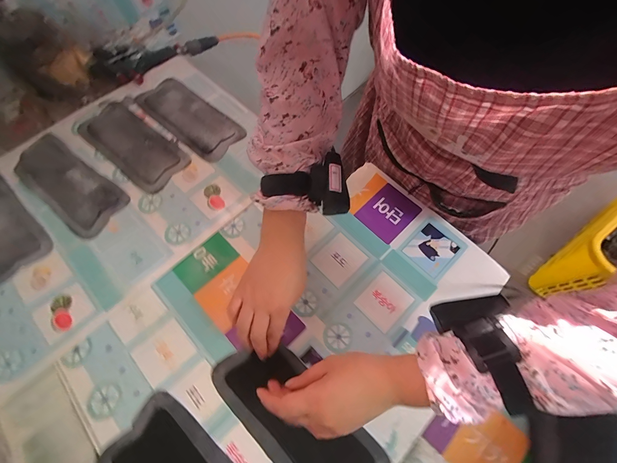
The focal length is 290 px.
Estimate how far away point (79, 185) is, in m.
0.470
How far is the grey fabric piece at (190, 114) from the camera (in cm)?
54.4
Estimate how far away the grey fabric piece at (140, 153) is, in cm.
51.8
